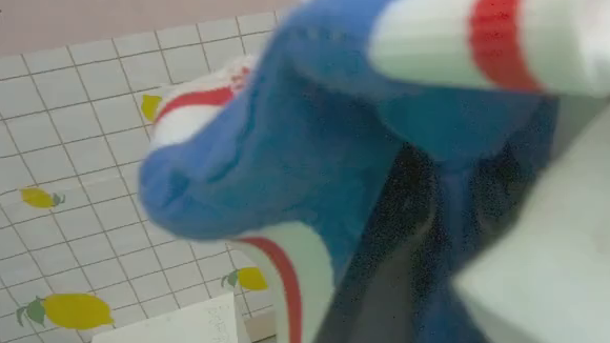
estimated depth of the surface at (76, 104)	729 millimeters
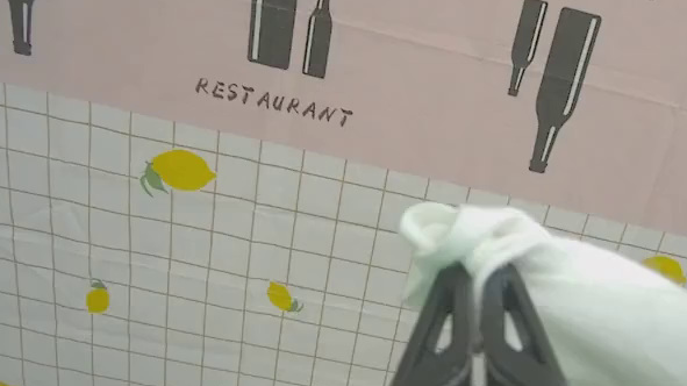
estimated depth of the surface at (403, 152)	664 millimeters
